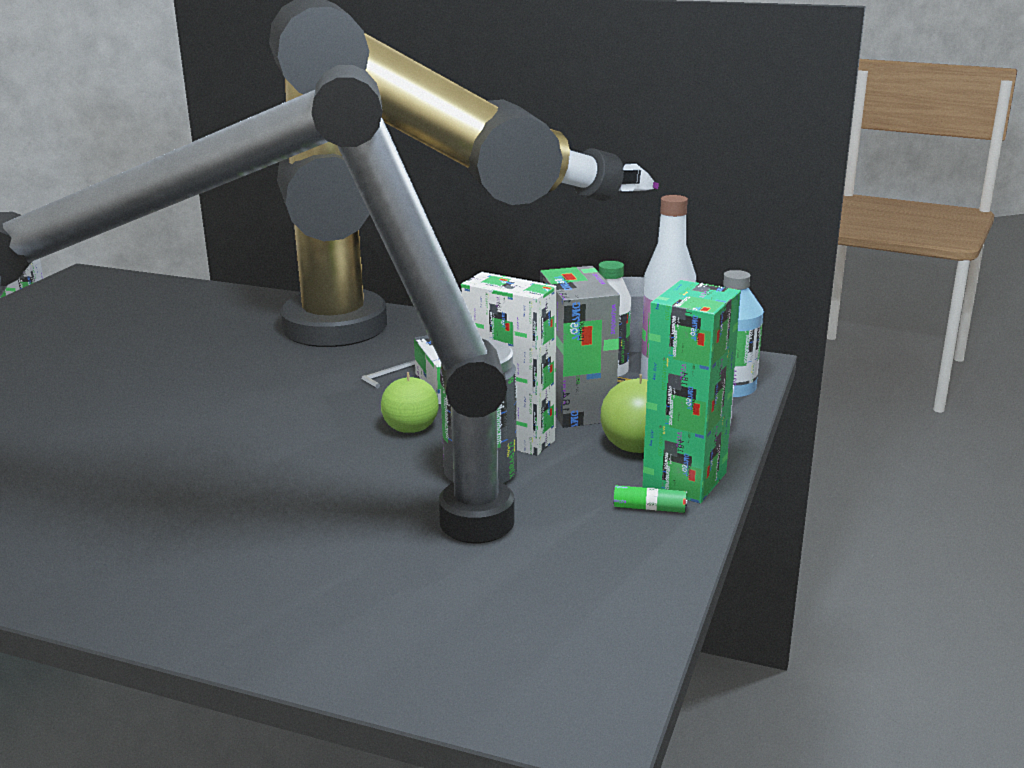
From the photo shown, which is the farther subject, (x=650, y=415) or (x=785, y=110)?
(x=785, y=110)

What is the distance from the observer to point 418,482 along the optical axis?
1161mm

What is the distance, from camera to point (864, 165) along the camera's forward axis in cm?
438.2

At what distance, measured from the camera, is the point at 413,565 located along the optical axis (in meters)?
1.025

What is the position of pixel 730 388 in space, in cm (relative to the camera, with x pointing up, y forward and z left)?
(-0.5, 112.2, -21.9)

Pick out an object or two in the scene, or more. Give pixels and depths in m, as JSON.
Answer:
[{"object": "battery", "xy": [650, 499], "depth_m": 1.096}, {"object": "hex key", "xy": [385, 372], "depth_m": 1.402}]

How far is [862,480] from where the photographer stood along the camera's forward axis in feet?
8.903

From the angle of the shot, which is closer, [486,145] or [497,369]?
[497,369]

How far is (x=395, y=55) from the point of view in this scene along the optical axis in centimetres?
137.9

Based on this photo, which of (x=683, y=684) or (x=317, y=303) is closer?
(x=683, y=684)

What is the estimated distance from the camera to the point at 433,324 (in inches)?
38.30

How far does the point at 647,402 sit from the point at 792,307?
2.542 feet

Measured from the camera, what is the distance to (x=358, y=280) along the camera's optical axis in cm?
150.6

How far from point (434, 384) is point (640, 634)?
491 mm

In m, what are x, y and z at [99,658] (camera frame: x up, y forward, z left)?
(-0.225, 0.917, 0.338)

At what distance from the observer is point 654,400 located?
1099 mm

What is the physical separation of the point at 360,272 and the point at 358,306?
4.6 centimetres

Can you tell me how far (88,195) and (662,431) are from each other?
57.7 centimetres
